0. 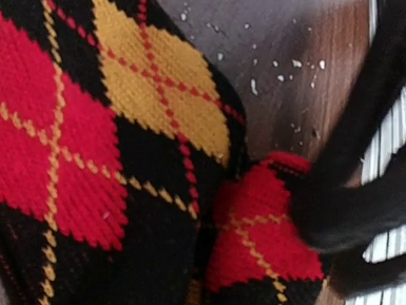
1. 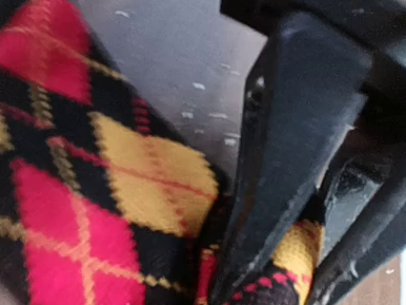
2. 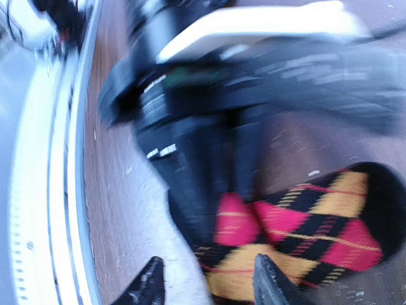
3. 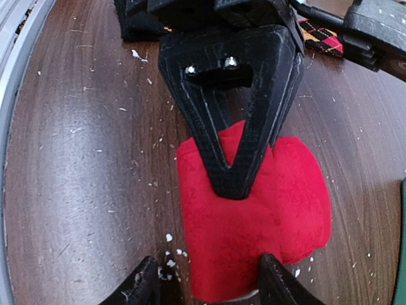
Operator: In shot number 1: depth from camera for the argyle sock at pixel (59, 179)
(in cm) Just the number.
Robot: 10.6
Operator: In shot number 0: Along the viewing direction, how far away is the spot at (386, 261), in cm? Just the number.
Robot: 10.5
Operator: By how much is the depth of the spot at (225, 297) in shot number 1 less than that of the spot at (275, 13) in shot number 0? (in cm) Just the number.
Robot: 8.9
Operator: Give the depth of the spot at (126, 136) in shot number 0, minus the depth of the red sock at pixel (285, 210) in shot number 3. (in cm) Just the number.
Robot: -3.2
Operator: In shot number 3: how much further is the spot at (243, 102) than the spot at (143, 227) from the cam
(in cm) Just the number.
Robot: 4.8
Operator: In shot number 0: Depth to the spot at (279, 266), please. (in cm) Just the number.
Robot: 8.5
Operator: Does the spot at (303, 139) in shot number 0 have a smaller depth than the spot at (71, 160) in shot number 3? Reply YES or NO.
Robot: NO
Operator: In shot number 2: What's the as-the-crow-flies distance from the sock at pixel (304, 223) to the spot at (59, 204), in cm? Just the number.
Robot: 22.5
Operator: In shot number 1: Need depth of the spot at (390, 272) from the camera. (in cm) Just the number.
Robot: 17.6
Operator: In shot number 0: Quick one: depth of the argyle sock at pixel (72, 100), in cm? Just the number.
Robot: 7.9
